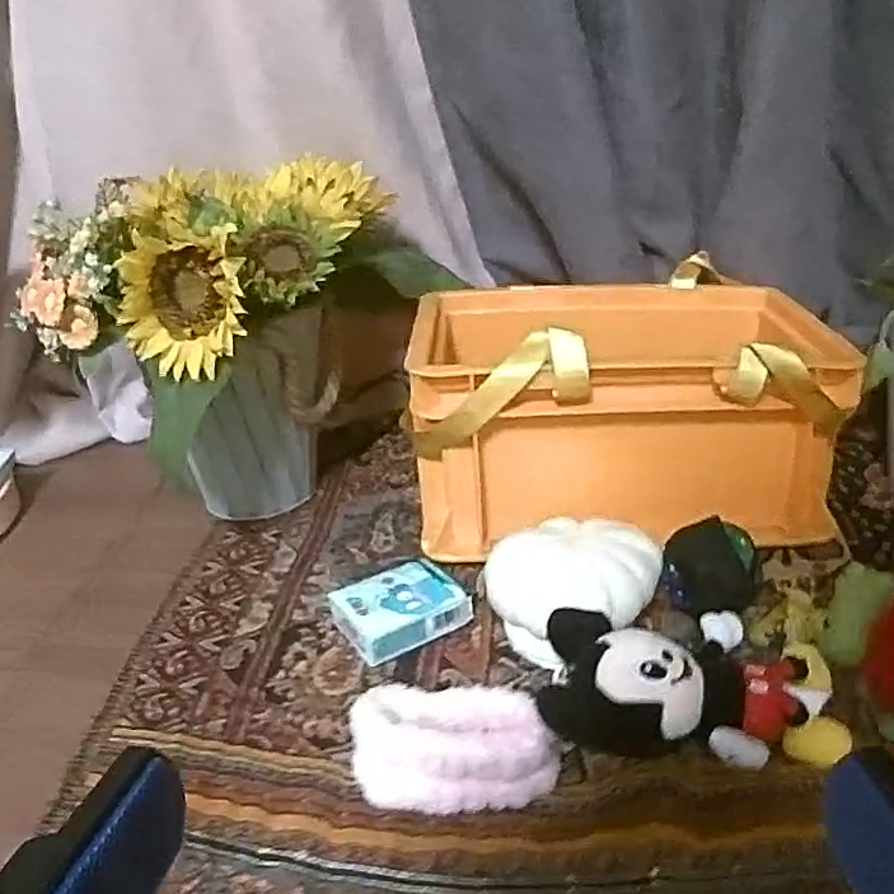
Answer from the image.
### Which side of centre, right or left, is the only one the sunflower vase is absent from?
right

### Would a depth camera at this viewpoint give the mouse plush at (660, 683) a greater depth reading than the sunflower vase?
no

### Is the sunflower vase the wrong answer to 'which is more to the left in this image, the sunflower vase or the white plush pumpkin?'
no

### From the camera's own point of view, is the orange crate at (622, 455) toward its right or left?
right

